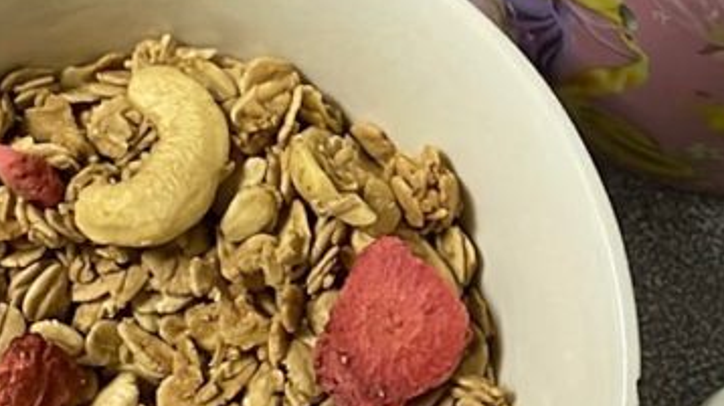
What's farther from the viewpoint: point column 658, row 227 or the cashew nut at column 160, row 164?
Answer: point column 658, row 227
What's the 3D distance point column 504, row 275 to the dried strawberry slice at column 389, row 336? Use cm. Number only.
Answer: 1.9
Estimate depth: point column 69, row 104. Use cm. Number only.
Answer: 36.8
What is the depth value of the dried strawberry slice at column 389, row 336? Use cm. Number only.
Answer: 35.8
Find the depth of point column 187, row 5. Use cm. Number only.
Answer: 36.6
Checking: how far is point column 504, row 275 from my camera right now? Use cm. Number only.
Answer: 36.7
